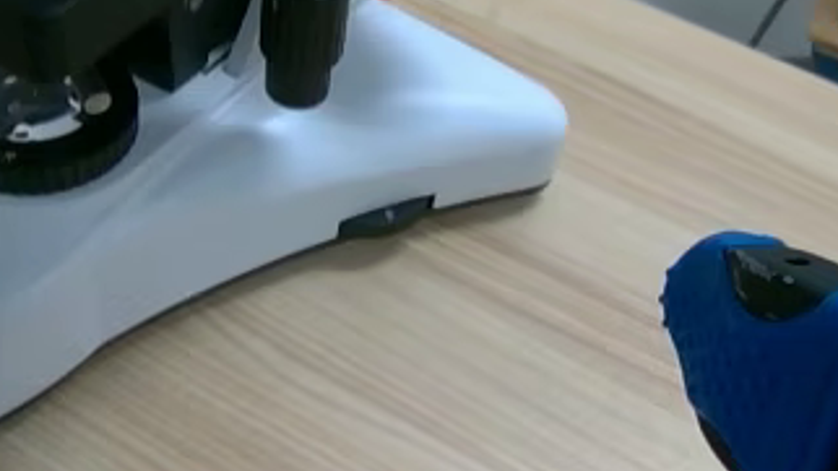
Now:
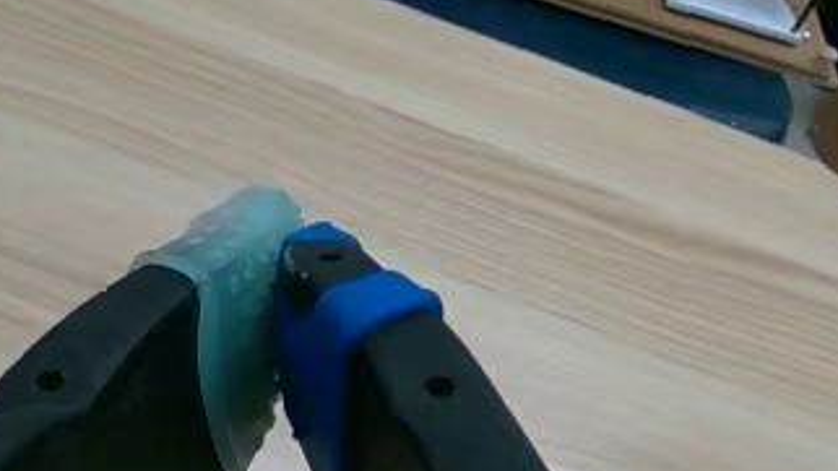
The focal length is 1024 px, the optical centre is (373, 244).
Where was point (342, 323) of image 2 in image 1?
on the gripper
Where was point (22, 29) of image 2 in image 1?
[655, 143]
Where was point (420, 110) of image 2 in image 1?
out of view
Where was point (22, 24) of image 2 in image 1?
[655, 139]
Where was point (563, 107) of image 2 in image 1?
out of view
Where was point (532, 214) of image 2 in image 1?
out of view
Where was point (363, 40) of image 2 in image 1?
out of view
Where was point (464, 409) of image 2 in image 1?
on the gripper
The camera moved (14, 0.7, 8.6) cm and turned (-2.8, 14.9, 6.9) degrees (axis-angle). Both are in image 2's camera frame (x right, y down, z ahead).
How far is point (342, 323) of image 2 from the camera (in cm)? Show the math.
Match in image 1: it moves with the camera, so can't triangulate
Depth by eye ≈ 10.1 cm
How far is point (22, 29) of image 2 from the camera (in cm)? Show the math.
Match in image 1: (655, 143)
Lens distortion: small
With the camera's turn undone = (655, 143) rotated by (2.8, -14.9, -6.9) degrees = (367, 80)
Shift in x = 367 − 22 = 345 px
Pixels from centre = 367 − 373 = -6 px
Depth = (focal length × move right − pixels from centre × move ahead) ÷ shift = (1024 × 14 − (-6) × 8.6) ÷ 345 = (14336 − (-51.6)) ÷ 345 = 14387.6 ÷ 345 = 41.7 cm
